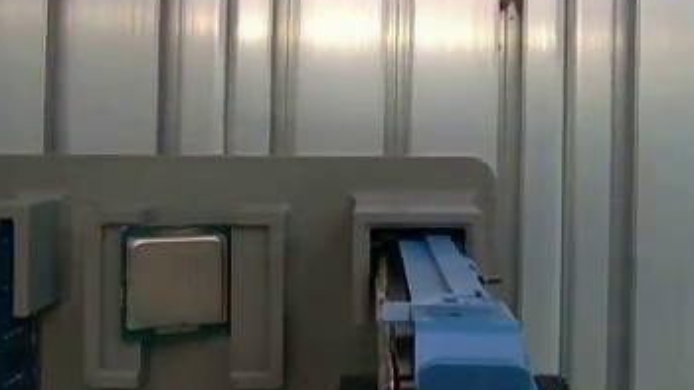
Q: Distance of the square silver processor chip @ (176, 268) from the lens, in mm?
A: Roughly 256 millimeters.
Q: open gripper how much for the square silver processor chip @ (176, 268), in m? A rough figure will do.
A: Roughly 0.03 meters.
